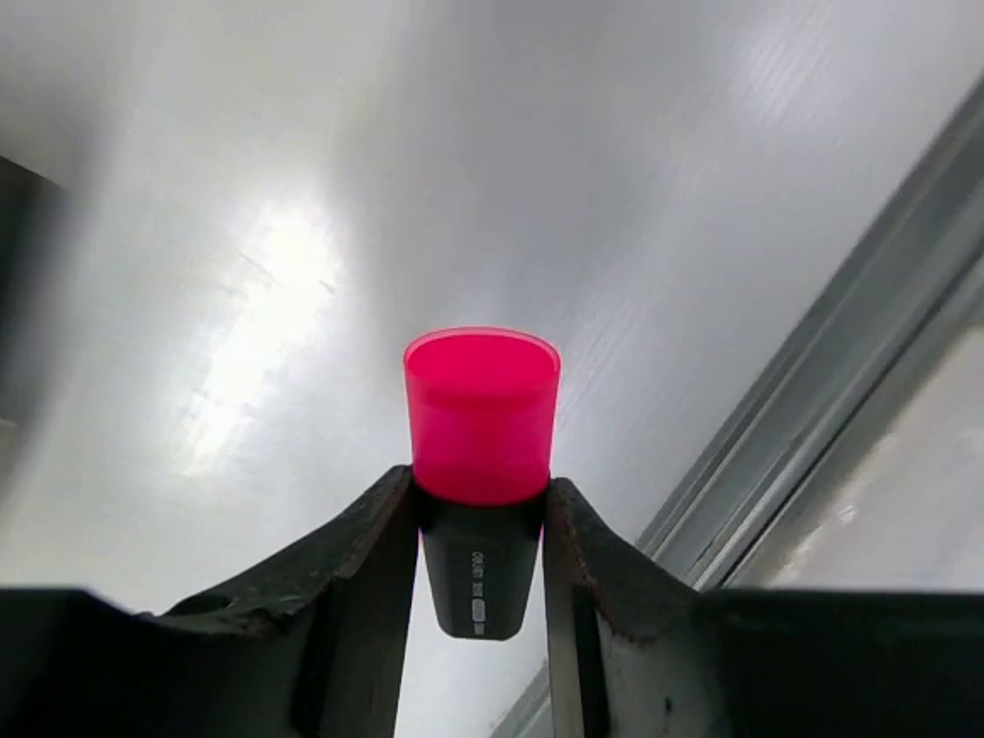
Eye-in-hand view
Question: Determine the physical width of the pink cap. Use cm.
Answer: 2.6cm

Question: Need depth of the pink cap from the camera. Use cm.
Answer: 11.5cm

